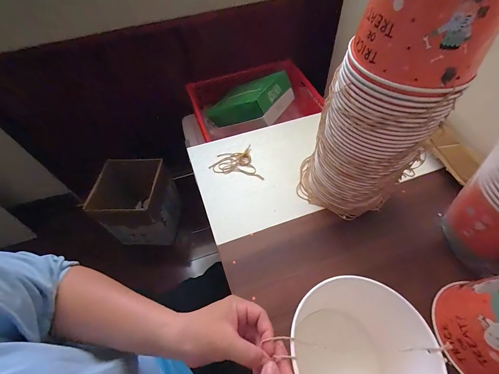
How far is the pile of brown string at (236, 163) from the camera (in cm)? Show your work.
Edges: (209, 168), (263, 177)
Real span ≈ 13.3 cm
Span in the image = √((263 − 209)² + (177 − 168)²) = 55 px
Focal length ≈ 250 px
Depth = focal length × real span ÷ span in the image = 250 × 13.3 ÷ 55 = 60.5 cm
